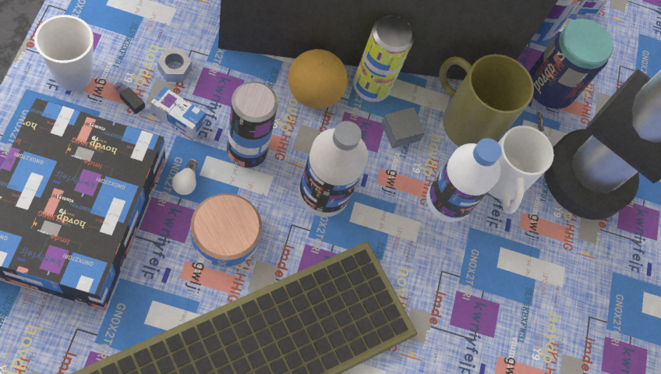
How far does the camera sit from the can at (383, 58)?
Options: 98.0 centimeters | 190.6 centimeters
98.0 centimeters
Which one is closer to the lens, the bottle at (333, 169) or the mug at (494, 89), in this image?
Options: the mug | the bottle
the bottle
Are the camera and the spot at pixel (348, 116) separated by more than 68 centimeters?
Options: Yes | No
Yes
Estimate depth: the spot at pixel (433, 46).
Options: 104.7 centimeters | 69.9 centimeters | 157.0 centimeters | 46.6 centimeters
104.7 centimeters
